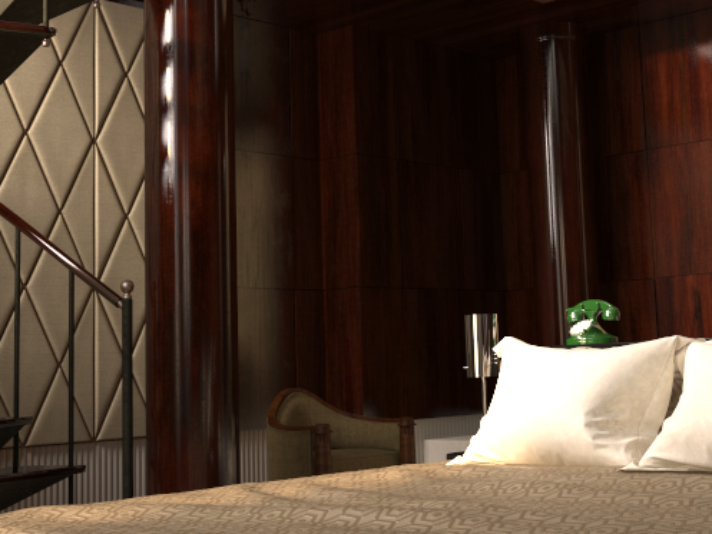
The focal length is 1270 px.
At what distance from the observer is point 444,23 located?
5.88m

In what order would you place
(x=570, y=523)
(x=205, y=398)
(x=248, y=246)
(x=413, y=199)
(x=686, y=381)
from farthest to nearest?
(x=413, y=199) > (x=248, y=246) > (x=205, y=398) > (x=686, y=381) > (x=570, y=523)

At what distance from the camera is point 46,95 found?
4.97m

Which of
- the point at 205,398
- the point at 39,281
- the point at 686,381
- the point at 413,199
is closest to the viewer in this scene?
the point at 686,381

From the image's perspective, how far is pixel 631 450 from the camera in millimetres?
2659

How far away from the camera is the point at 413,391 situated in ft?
19.5

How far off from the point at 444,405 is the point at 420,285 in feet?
1.92

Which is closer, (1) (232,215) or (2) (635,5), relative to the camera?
(1) (232,215)

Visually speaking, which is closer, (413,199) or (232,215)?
(232,215)

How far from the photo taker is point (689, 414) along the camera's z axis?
250cm

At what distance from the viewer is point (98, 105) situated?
16.8ft

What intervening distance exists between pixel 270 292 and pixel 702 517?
3.95 m

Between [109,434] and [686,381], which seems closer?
[686,381]

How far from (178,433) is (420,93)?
8.34 feet

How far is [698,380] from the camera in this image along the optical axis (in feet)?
8.38

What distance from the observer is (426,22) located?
19.2 feet

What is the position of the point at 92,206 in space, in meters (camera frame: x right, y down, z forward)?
(-1.04, -0.24, 5.08)

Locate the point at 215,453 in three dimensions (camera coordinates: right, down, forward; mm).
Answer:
(-454, 604, 4230)

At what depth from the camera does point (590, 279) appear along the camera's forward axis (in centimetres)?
583

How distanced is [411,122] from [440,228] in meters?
0.54

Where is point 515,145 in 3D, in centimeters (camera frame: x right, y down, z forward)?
(82, -63, 648)

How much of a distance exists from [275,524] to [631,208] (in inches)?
168

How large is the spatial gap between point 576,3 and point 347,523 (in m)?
4.06
